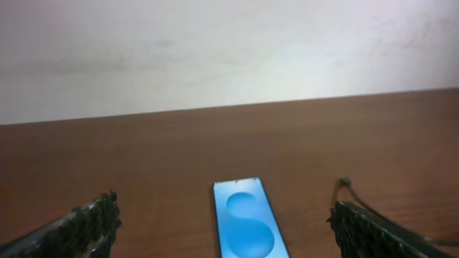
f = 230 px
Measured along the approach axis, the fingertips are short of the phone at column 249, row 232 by 13 centimeters.
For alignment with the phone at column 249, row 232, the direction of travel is right.
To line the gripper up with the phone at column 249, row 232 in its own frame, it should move 2 centimeters to the right and 17 centimeters down.
